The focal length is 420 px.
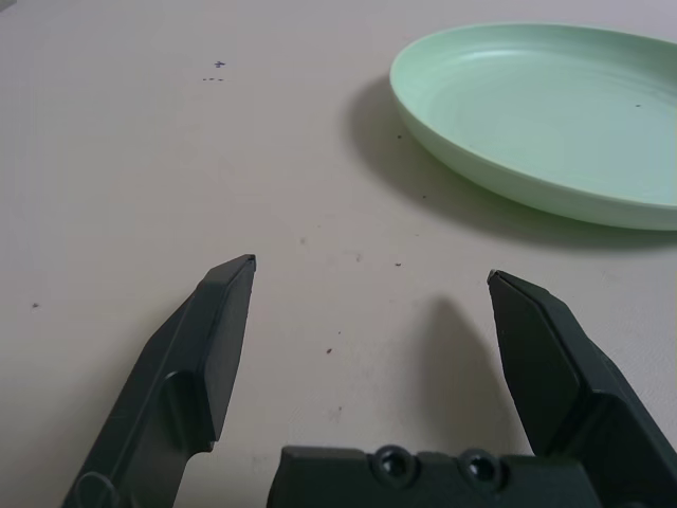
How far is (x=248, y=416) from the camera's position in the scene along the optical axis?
0.12m

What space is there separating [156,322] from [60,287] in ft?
0.17

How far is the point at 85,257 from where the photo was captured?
17.7cm

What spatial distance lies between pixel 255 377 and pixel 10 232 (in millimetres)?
151

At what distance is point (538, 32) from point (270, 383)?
267 mm

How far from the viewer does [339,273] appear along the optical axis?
0.16 m

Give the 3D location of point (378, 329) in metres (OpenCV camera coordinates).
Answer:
(0.013, 0.024, 0.138)

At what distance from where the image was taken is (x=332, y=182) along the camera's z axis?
0.654ft

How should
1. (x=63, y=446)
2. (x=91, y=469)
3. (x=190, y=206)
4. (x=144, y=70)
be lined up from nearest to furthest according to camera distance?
(x=91, y=469)
(x=63, y=446)
(x=190, y=206)
(x=144, y=70)

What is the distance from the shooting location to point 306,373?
13.0 cm

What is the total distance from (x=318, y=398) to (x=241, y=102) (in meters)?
0.20

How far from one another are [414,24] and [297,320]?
29.0 centimetres

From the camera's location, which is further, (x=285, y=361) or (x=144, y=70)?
(x=144, y=70)

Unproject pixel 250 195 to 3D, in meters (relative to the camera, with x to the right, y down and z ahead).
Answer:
(-0.041, -0.028, 0.194)

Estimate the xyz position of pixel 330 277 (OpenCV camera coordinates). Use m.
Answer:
(-0.003, 0.008, 0.155)

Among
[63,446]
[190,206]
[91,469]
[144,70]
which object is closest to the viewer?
[91,469]

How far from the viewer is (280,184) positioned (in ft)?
0.66

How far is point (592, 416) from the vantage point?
8.0 cm

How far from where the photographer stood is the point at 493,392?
0.12m

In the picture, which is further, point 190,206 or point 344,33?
point 344,33

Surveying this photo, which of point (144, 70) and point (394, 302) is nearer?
point (394, 302)

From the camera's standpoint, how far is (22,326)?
155 mm

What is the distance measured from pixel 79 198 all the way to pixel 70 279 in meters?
0.06
